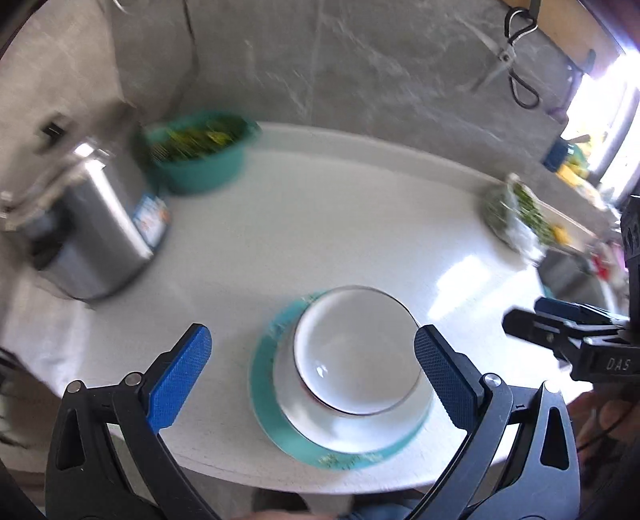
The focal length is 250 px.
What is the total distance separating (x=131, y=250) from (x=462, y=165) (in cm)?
62.7

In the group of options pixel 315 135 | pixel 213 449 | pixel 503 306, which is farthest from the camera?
pixel 315 135

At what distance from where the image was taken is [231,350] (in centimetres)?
25.1

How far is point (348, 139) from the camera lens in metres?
0.445

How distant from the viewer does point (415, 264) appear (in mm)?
348

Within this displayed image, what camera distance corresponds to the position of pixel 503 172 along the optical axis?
449 mm

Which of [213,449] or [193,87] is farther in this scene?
[193,87]

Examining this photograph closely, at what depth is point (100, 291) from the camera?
0.739ft

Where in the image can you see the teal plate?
[263,400]

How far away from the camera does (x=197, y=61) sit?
319 millimetres

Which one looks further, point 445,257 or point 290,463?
point 445,257

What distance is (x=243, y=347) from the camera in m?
0.255

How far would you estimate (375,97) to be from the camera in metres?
0.376

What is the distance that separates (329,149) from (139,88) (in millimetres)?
449

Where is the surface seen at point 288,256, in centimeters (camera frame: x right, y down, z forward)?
(-3.2, -0.3, 33.2)

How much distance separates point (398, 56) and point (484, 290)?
419 millimetres

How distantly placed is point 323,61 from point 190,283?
0.411 metres

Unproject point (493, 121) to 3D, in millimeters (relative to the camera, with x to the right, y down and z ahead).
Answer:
(376, -285, 356)
